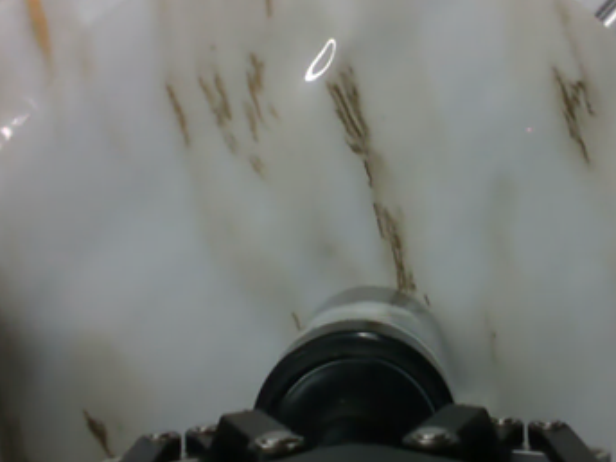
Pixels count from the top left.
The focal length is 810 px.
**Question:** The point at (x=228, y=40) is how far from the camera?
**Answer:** Approximately 35.8cm

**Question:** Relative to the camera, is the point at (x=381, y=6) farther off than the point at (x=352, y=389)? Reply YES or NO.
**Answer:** YES

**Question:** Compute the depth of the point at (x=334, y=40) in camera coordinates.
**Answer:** Approximately 35.2cm

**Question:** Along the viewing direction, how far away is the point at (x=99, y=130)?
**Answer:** Approximately 36.8cm

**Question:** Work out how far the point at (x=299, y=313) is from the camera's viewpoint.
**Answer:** Approximately 36.3cm

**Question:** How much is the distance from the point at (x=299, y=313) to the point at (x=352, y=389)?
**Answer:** Approximately 12.0cm

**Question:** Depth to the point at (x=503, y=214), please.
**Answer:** Approximately 34.8cm

